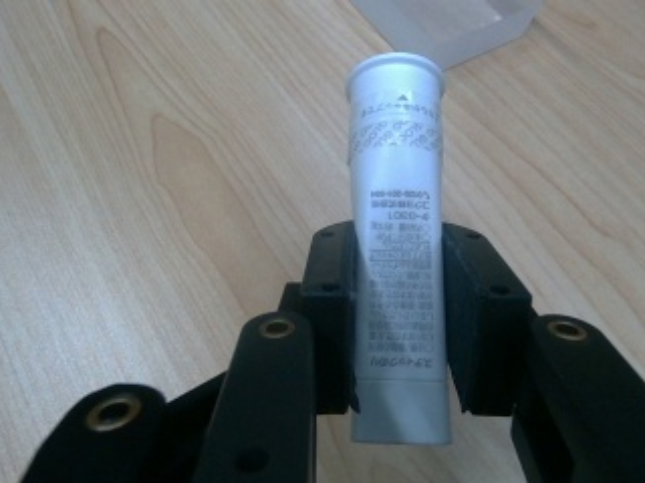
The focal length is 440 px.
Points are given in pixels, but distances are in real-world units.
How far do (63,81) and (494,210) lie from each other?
191mm

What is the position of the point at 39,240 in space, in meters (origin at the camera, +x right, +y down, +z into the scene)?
(-0.101, 0.000, 0.163)

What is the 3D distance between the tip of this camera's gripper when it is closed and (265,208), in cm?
7.4

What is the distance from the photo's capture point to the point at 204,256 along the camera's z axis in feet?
0.533

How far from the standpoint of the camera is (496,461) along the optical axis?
0.134 m

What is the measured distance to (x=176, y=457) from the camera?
0.209ft

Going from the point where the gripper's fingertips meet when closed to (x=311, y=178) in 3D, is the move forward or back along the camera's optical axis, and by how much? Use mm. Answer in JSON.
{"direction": "forward", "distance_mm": 67}

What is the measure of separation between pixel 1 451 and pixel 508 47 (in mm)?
262

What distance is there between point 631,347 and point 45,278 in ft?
0.690

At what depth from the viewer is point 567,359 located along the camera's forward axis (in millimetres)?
62

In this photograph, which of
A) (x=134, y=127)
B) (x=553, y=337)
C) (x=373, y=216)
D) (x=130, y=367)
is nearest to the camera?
(x=553, y=337)

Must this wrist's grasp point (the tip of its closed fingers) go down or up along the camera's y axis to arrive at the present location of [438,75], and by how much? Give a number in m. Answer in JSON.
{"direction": "up", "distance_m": 0.053}

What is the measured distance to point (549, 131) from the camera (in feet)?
0.637

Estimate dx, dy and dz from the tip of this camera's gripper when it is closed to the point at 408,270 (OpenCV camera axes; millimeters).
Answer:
(2, 0, -19)

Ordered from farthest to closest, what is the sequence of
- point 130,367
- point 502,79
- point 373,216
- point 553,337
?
point 502,79 → point 130,367 → point 373,216 → point 553,337

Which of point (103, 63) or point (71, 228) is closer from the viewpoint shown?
point (71, 228)

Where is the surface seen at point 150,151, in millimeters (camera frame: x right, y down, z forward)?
(-69, -36, 181)

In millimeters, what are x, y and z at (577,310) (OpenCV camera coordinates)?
(96, 26, 158)

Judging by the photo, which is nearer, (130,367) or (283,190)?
(130,367)

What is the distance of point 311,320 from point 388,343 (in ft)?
0.068

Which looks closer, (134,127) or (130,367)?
(130,367)

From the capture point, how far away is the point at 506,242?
0.169m

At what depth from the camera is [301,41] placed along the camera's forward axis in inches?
8.31

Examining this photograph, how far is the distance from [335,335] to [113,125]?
0.505 feet

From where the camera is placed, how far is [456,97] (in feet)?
0.657

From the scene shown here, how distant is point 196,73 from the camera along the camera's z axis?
0.200 m

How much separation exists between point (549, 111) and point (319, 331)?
0.181m
